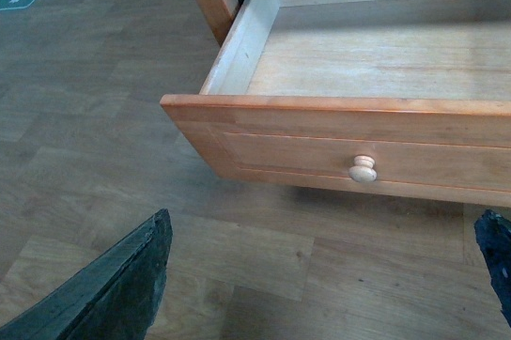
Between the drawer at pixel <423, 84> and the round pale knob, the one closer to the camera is the round pale knob.
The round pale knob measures 20 mm across.
